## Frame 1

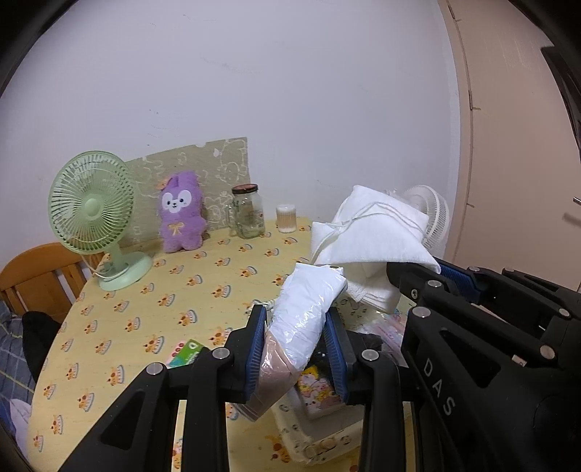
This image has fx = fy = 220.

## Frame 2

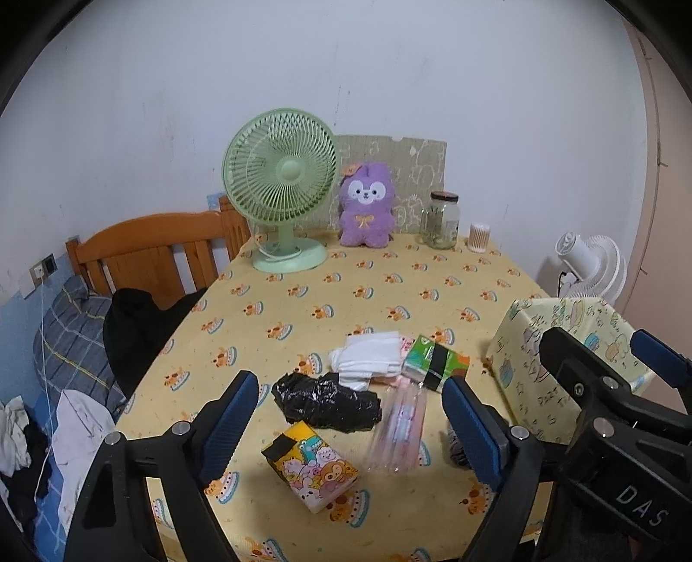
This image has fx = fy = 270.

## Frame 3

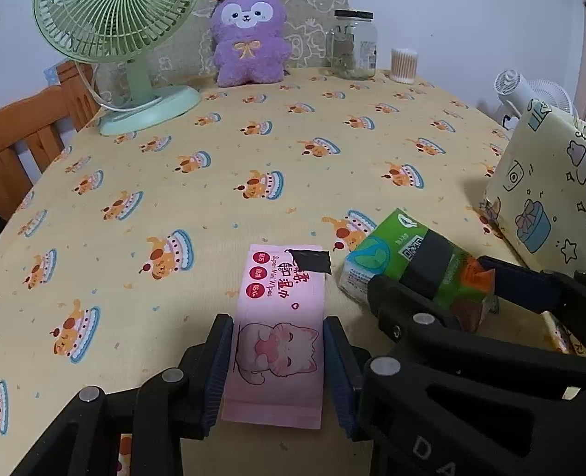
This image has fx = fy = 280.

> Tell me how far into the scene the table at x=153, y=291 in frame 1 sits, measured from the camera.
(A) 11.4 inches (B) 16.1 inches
(B) 16.1 inches
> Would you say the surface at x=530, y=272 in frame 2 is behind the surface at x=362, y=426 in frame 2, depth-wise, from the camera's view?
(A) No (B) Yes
(B) Yes
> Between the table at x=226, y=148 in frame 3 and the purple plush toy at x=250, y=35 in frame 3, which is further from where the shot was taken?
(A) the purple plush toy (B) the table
(A) the purple plush toy
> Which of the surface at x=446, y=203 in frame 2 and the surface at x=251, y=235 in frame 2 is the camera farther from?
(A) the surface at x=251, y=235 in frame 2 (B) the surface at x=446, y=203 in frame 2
(A) the surface at x=251, y=235 in frame 2
